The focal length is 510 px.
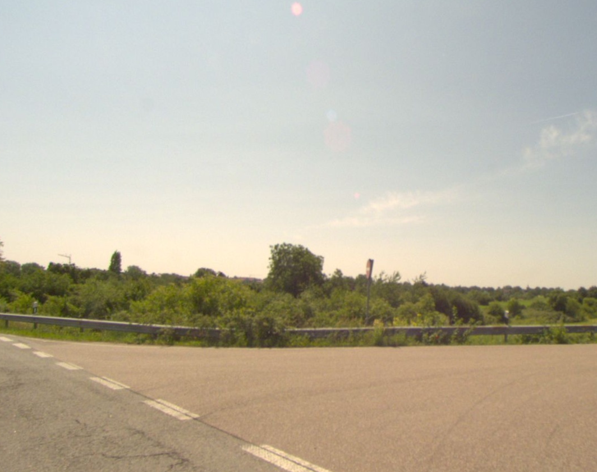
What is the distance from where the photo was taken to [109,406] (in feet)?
26.7

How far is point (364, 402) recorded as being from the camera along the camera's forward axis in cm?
766

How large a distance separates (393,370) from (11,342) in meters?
14.7

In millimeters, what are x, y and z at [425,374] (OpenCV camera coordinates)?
(2654, 2830, 9992)

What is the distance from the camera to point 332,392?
28.3ft

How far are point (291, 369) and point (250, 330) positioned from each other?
430 centimetres

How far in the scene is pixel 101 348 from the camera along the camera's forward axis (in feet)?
55.3

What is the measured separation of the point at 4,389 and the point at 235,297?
12.0m

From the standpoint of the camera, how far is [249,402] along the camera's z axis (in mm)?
7999

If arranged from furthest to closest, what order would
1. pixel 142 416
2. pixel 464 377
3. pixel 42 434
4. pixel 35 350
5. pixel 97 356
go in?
pixel 35 350, pixel 97 356, pixel 464 377, pixel 142 416, pixel 42 434

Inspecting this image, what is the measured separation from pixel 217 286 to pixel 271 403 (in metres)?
14.6

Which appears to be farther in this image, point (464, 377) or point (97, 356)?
point (97, 356)

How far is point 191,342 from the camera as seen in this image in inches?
652

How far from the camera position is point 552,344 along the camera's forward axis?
1601 cm

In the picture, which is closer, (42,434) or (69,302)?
(42,434)

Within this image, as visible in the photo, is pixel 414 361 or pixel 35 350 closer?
pixel 414 361

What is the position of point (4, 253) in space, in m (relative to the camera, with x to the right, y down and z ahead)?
(-30.99, 2.39, 63.08)

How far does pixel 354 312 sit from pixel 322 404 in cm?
1262

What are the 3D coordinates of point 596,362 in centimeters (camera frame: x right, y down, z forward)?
(740, 306, 1128)

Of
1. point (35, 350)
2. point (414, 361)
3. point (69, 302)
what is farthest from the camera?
point (69, 302)

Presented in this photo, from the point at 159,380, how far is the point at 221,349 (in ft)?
17.1

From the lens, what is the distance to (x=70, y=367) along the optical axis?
500 inches

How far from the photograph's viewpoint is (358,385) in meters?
9.20
